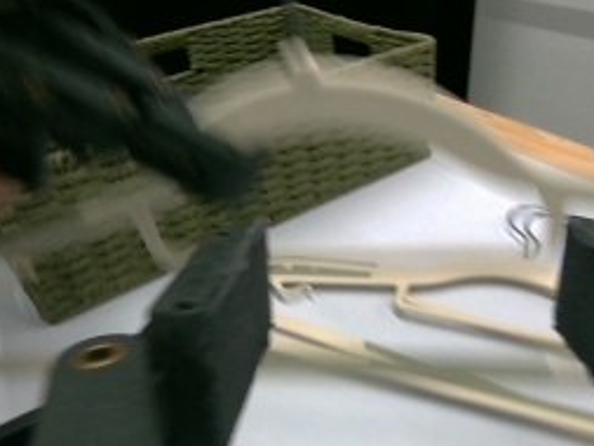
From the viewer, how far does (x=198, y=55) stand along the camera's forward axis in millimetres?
614

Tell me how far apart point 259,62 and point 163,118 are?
507mm

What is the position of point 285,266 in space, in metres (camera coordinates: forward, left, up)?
(0.405, 0.008, -0.034)

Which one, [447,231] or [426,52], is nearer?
[447,231]

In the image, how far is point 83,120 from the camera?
0.515 ft

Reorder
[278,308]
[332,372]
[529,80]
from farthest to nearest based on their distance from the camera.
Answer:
1. [529,80]
2. [278,308]
3. [332,372]

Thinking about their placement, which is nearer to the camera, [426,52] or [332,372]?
[332,372]

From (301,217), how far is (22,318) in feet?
0.74

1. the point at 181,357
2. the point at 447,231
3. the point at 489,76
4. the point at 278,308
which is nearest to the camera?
the point at 181,357

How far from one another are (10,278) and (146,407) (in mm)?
442

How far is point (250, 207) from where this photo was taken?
435 mm

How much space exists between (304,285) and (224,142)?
0.23 m

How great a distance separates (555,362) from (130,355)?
0.933 ft

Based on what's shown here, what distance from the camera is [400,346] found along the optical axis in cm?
32.0

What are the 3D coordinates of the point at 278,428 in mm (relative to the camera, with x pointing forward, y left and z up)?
(289, 10, -115)

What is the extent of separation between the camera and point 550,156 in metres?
0.52

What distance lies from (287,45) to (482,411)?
517mm

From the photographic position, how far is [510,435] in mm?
257

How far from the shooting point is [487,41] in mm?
1585

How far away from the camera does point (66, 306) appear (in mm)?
393

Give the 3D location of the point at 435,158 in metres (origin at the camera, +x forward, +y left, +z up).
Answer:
(0.514, -0.144, 0.067)

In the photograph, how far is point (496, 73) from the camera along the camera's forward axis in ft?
5.29

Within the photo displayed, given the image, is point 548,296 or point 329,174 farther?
point 329,174
